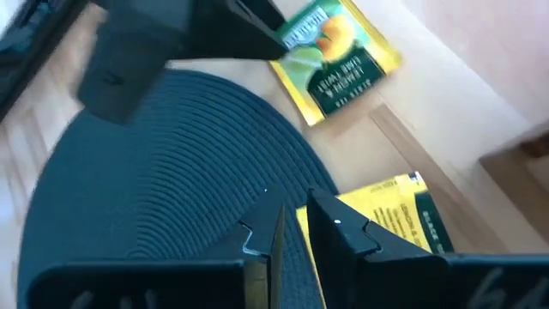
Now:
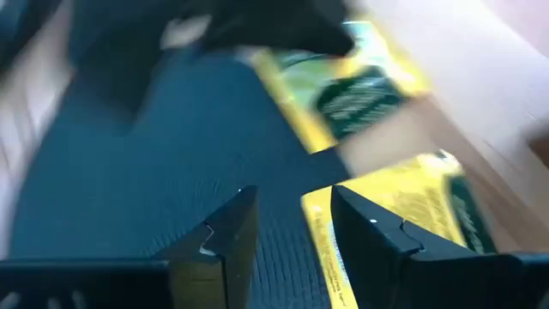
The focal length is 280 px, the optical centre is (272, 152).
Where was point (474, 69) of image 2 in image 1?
[441, 102]
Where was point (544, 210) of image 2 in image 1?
[494, 221]
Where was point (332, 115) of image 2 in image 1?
moved
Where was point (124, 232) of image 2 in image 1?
[137, 241]
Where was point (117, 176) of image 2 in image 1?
[128, 190]
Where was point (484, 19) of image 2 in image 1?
[448, 59]
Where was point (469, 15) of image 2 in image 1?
[436, 55]
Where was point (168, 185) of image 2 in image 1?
[177, 199]
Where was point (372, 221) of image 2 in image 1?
on the gripper
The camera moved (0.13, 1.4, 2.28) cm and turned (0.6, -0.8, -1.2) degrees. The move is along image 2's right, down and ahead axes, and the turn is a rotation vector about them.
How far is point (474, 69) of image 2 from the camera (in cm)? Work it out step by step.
Same point in image 1: (441, 102)
Lens distortion: small
With the camera's turn undone = (441, 102) rotated by (-0.6, 0.8, 1.2) degrees = (447, 108)
Parallax in y = 108 - 69 = 39 px
Pixels from centre = 108 - 152 = -44 px
Depth = (focal length * move down - pixels from centre * move ahead) / parallax = (280 * 1.4 - (-44) * 2.28) / 39 = (392 - (-100.32)) / 39 = 492.32 / 39 = 12.6 cm
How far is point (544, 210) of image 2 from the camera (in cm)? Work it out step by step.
Same point in image 1: (494, 221)
Lens distortion: small
With the camera's turn undone = (494, 221) rotated by (-0.6, 0.8, 1.2) degrees = (500, 230)
Parallax in x = 500 - 544 = -44 px
Pixels from centre = 500 - 272 = 228 px
Depth = (focal length * move right - pixels from centre * move ahead) / parallax = (280 * 0.13 - 228 * 2.28) / (-44) = (36.4 - 519.84) / (-44) = -483.44 / (-44) = 11.0 cm
